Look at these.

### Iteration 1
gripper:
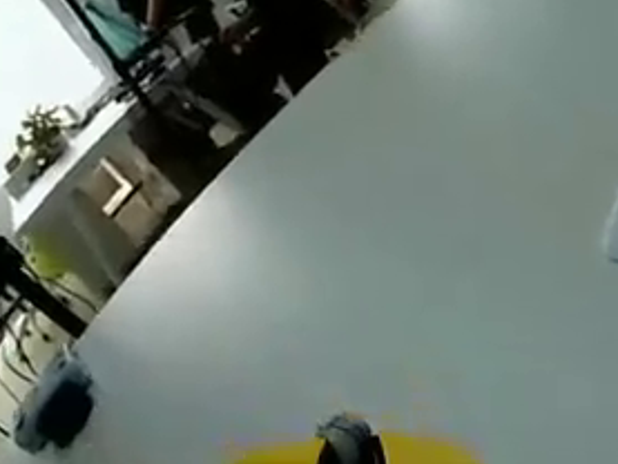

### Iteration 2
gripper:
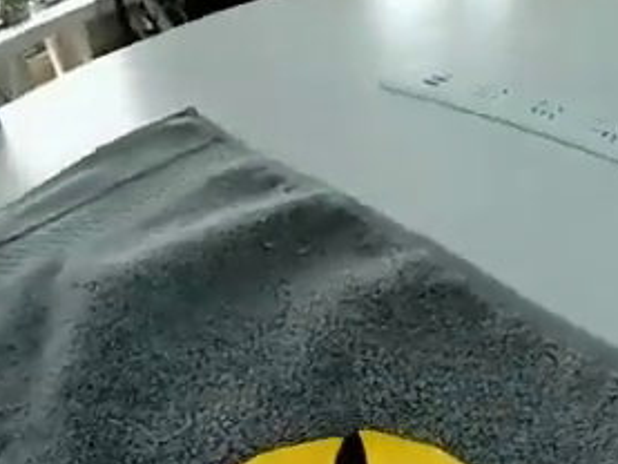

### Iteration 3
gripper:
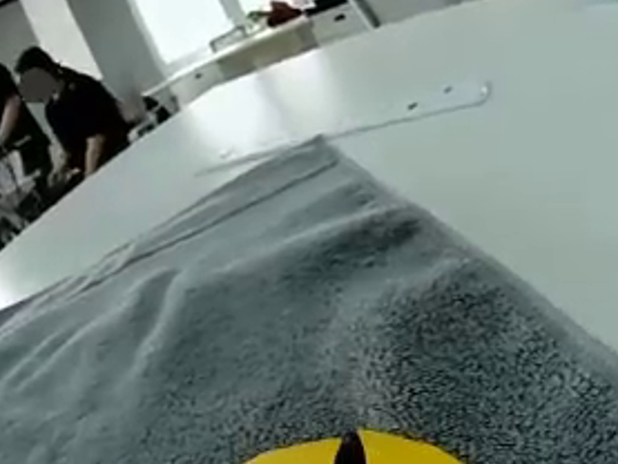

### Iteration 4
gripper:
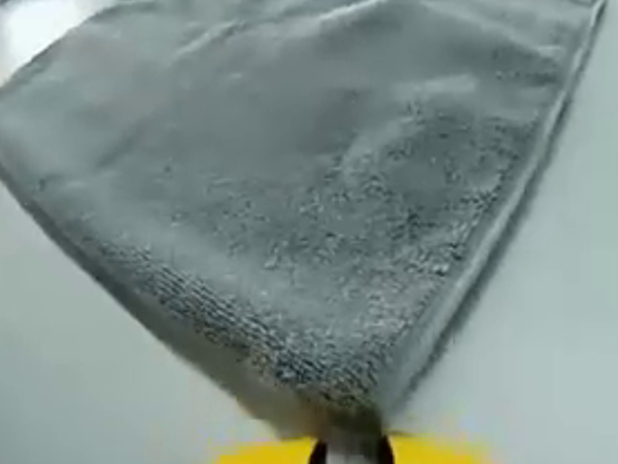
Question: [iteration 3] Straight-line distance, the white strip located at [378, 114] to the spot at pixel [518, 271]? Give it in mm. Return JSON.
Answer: {"result_mm": 250}

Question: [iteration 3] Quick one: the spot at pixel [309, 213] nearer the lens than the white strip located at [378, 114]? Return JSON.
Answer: {"result": true}

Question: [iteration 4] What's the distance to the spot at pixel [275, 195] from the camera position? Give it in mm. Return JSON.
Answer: {"result_mm": 181}

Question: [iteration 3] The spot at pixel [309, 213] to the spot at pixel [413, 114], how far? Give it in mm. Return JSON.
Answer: {"result_mm": 141}

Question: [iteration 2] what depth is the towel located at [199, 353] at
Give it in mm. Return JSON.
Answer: {"result_mm": 152}

